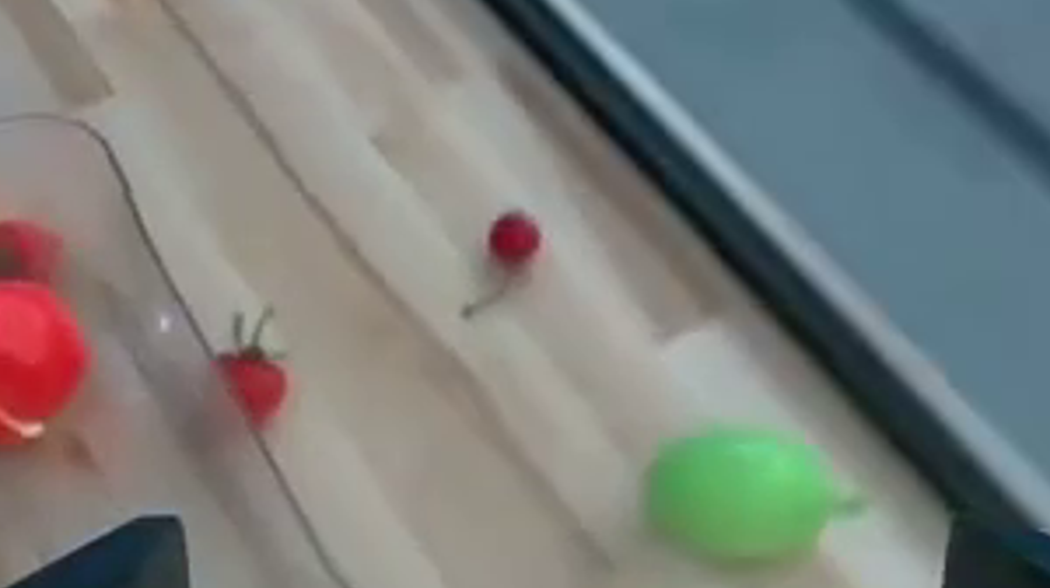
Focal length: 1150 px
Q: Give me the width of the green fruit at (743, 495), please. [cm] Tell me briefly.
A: The estimated width of the green fruit at (743, 495) is 5.0cm.
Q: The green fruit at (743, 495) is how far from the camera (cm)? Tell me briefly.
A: Along the camera's viewing axis, the green fruit at (743, 495) is 41.2cm out.
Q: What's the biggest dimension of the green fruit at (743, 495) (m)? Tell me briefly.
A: In the real world, the longest dimension of the green fruit at (743, 495) is about 0.072m.
